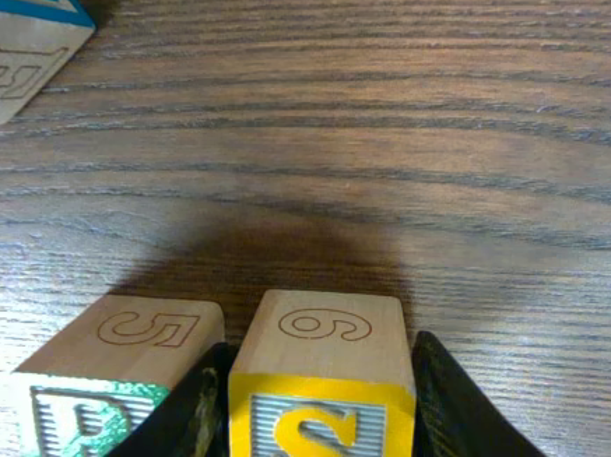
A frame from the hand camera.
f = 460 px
Operator: How far must the fingertips go to be at the yellow-faced cube at <320, 375>?
Robot: 2.3 cm
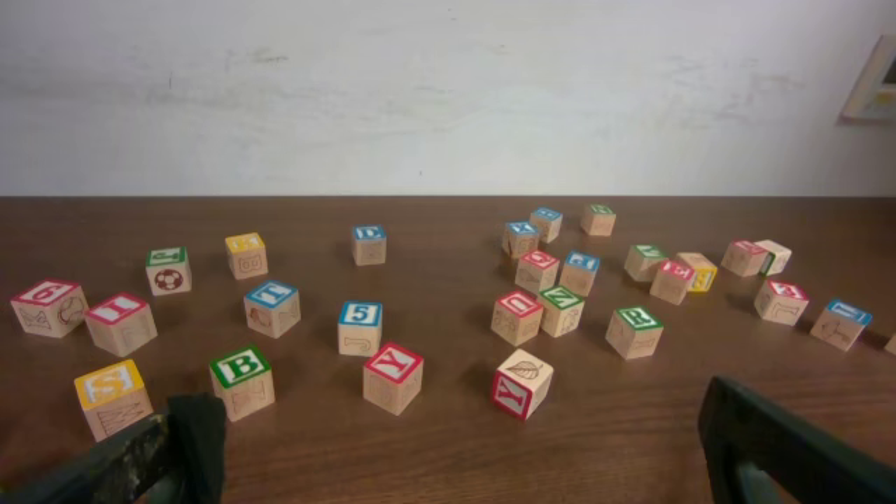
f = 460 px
Operator: How far must the fingertips go to be at the yellow-faced cube at <247, 252>?
Robot: 37.5 cm
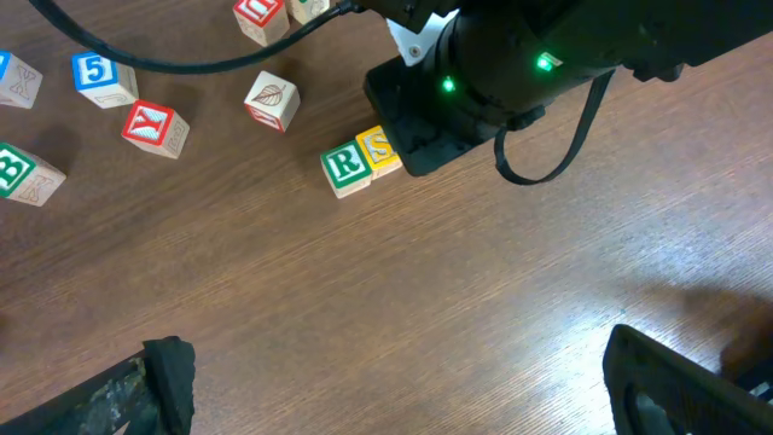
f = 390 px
Operator: How far must the fingertips go to be at the green-lettered cube at <344, 162>?
Robot: 21.5 cm
